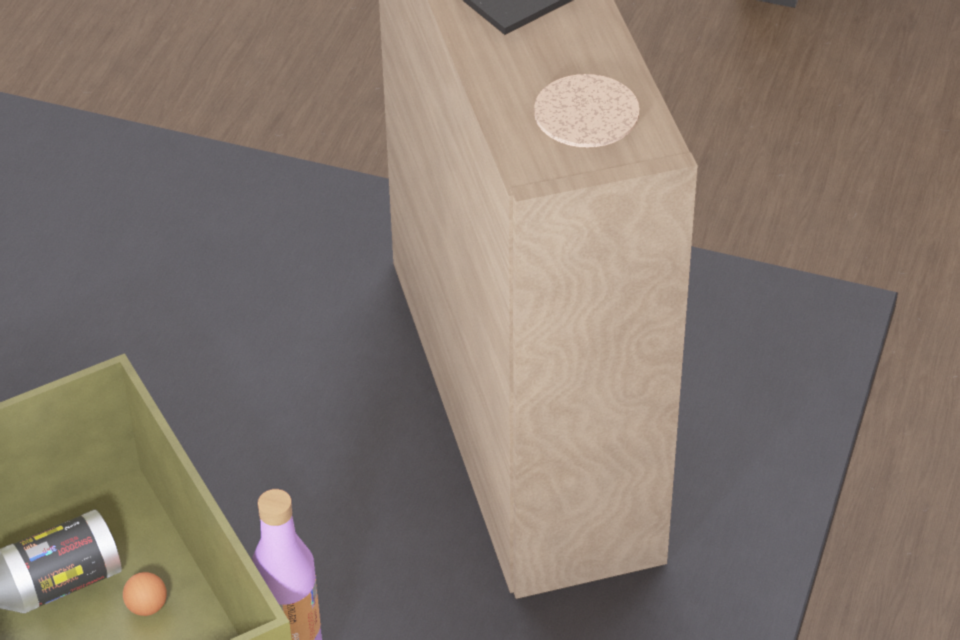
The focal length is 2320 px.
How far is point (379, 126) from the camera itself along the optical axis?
159.47 inches

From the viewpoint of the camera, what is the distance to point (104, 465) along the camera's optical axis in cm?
241.3

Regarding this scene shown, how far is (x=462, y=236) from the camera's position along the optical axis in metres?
2.184

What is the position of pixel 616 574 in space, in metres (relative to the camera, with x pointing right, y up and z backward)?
(0.138, -0.257, -2.343)

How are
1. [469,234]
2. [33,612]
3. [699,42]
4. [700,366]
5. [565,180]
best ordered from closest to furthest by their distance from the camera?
[565,180]
[469,234]
[33,612]
[700,366]
[699,42]

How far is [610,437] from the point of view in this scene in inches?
85.96

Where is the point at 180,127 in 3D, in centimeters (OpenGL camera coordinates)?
(-52.4, 33.7, -405.5)

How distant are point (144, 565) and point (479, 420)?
37.6 cm

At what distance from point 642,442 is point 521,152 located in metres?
0.368

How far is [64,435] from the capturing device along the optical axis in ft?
7.718

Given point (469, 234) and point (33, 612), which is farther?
point (33, 612)

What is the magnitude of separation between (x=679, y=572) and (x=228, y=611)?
455 mm

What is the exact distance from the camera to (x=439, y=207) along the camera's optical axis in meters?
2.276

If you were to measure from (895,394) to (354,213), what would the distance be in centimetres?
122.1

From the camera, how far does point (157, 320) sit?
2.596 m

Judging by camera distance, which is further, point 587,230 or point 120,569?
point 120,569

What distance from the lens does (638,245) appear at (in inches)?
78.95

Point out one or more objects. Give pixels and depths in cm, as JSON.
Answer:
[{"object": "bottle", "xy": [287, 566], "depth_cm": 215.5}, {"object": "ball", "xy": [144, 594], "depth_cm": 228.4}]
